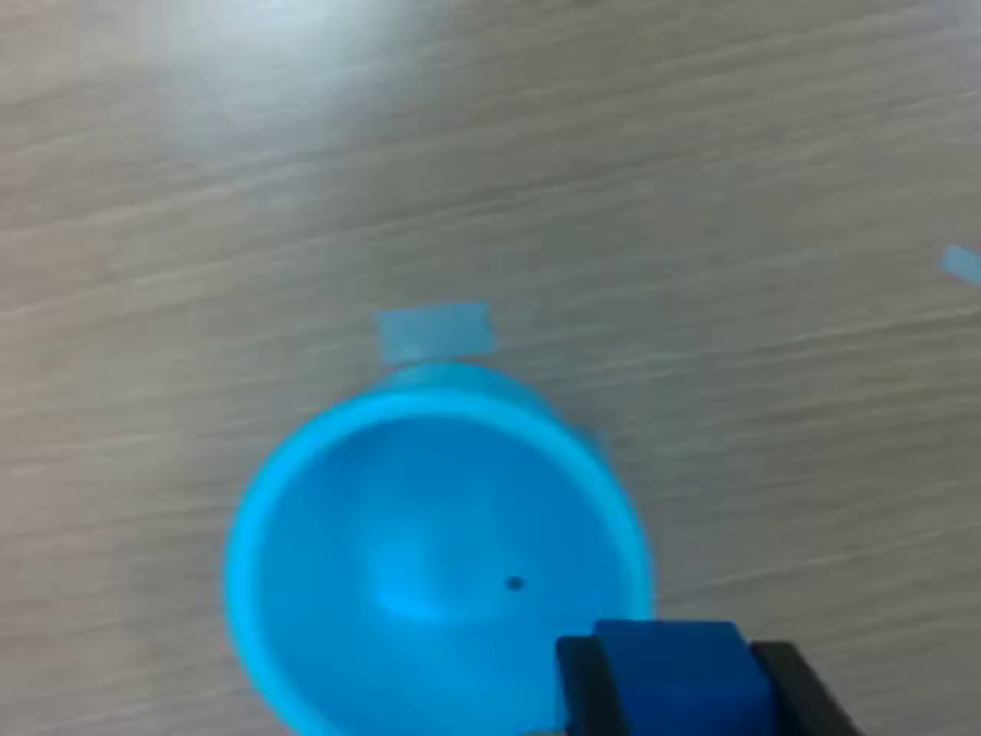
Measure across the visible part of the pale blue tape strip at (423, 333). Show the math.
Real size ≈ 3.3 cm
Edge pixels: (381, 338), (491, 326)
Apparent size = √((491 − 381)² + (338 − 326)²) = 111 px
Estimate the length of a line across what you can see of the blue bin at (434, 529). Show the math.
Real size ≈ 9.6 cm
Edge pixels: (229, 549), (647, 549)
Apparent size = 647 − 229 = 418 px
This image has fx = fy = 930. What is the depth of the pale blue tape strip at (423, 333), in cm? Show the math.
Depth = focal length × real size / apparent size = 930 × 3.3 / 111 = 27.6 cm
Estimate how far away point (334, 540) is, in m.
0.28
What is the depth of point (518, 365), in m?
0.28
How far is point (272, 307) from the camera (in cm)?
28.1
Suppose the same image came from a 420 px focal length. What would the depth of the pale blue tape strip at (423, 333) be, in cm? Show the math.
Depth = focal length × real size / apparent size = 420 × 3.3 / 111 = 12.5 cm
